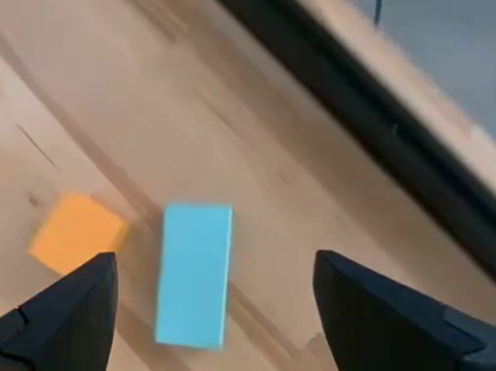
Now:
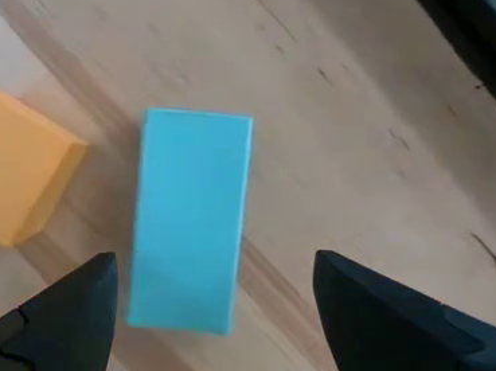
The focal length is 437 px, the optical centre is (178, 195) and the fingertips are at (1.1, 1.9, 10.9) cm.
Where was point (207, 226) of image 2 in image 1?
[204, 276]
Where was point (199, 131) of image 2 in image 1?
[197, 216]
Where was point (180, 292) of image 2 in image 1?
[187, 319]
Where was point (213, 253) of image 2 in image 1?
[208, 293]
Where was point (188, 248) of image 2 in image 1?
[192, 290]
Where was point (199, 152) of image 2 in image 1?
[198, 229]
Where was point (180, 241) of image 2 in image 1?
[187, 286]
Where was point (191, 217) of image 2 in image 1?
[194, 270]
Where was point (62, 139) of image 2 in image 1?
[116, 221]
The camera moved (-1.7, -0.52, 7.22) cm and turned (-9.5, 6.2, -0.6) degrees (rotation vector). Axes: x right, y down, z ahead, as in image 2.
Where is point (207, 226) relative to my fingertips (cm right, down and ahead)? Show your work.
Same point in image 1: (204, 276)
Lens distortion: small
With the camera's turn undone = (204, 276) rotated by (9.5, -6.2, 0.6) degrees = (156, 203)
Parallax in x = 156 − 207 = -51 px
Pixels from centre = 156 − 178 = -22 px
Depth = (focal length × move right − pixels from centre × move ahead) ÷ parallax = (437 × (-1.7) − (-22) × 7.22) ÷ (-51) = (-742.9 − (-158.84)) ÷ (-51) = -584.06 ÷ (-51) = 11.5 cm
Right of the camera = (x − centre x) × depth ÷ focal length = (207 − 178) × 11.5 ÷ 437 = 0.8 cm
Down from the camera = (y − centre y) × depth ÷ focal length = (226 − 195) × 11.5 ÷ 437 = 0.8 cm
From the fingertips = (right, down, depth) − fingertips = (0.8, 0.8, 11.5) − (1.1, 1.9, 10.9) = (-0.3, -1.1, 0.6) cm
Between the fingers? maybe
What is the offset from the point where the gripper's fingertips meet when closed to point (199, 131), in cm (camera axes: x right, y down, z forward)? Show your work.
Same point in image 1: (197, 216)
Lens distortion: small
With the camera's turn undone = (197, 216) rotated by (9.5, -6.2, 0.6) degrees = (150, 143)
Parallax in x = 150 − 199 = -49 px
Pixels from centre = 150 − 178 = -28 px
Depth = (focal length × move right − pixels from centre × move ahead) ÷ parallax = (437 × (-1.7) − (-28) × 7.22) ÷ (-49) = (-742.9 − (-202.16)) ÷ (-49) = -540.74 ÷ (-49) = 11.0 cm
Right of the camera = (x − centre x) × depth ÷ focal length = (199 − 178) × 11.0 ÷ 437 = 0.5 cm
Down from the camera = (y − centre y) × depth ÷ focal length = (131 − 195) × 11.0 ÷ 437 = -1.6 cm
From the fingertips = (right, down, depth) − fingertips = (0.5, -1.6, 11.0) − (1.1, 1.9, 10.9) = (-0.6, -3.5, 0.1) cm
Between the fingers? no
